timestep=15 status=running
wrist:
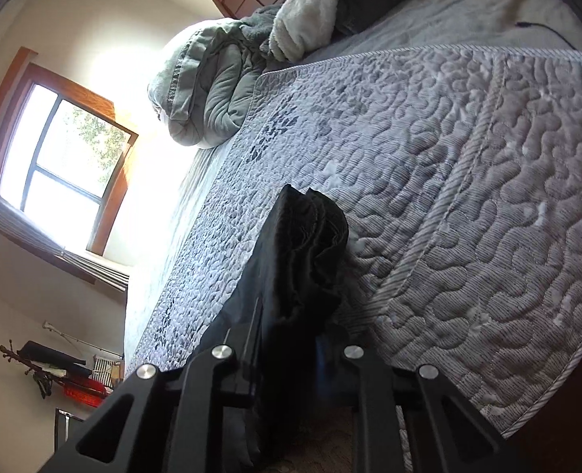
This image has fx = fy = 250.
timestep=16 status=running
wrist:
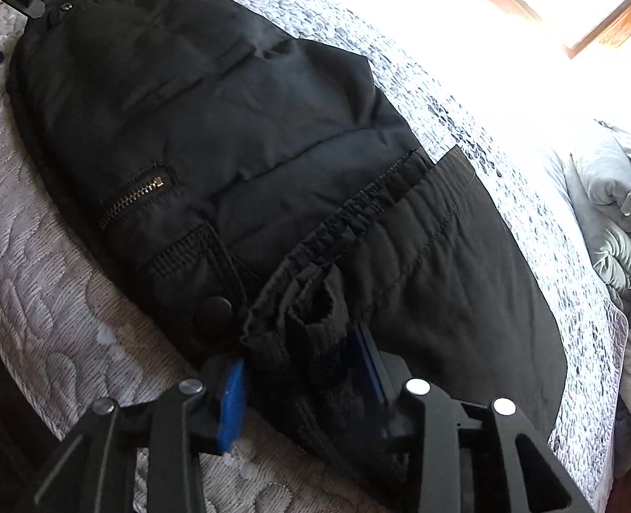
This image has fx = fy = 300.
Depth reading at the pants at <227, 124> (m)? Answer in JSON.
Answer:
{"result_m": 0.147}
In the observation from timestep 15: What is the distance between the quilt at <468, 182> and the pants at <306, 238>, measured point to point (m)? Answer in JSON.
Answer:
{"result_m": 0.146}
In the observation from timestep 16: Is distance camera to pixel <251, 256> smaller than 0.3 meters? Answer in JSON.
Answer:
{"result": true}
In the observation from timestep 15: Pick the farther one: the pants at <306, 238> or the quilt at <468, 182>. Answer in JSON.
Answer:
{"result": "quilt"}
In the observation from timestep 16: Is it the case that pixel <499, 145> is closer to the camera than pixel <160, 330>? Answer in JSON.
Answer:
{"result": false}
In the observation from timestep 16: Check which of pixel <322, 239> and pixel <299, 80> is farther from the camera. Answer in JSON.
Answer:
{"result": "pixel <299, 80>"}
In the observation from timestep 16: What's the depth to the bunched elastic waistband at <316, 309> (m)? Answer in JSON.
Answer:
{"result_m": 0.120}
